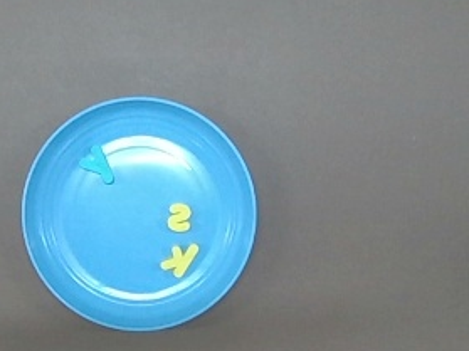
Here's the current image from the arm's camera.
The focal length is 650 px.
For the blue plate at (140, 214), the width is 0.197 m.
